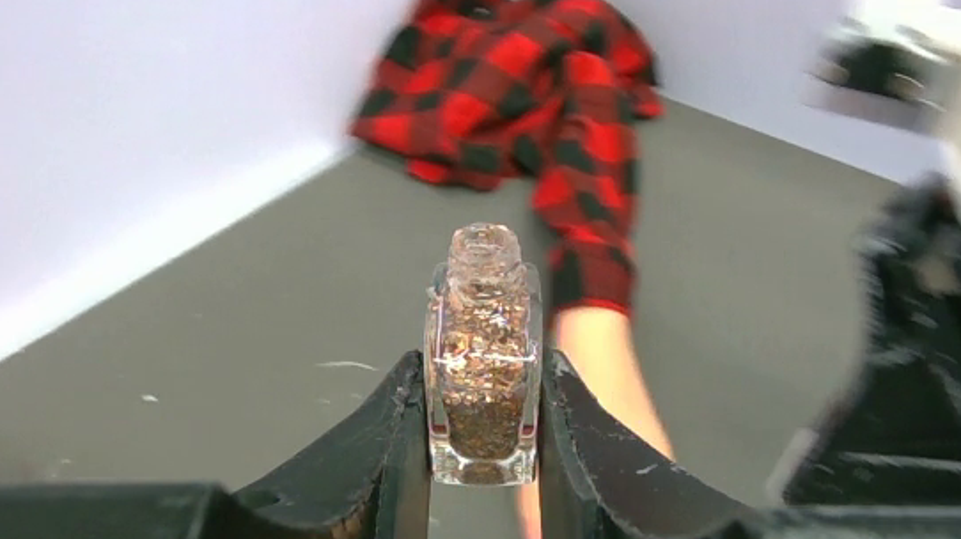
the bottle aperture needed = 0.02 m
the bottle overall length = 0.05 m
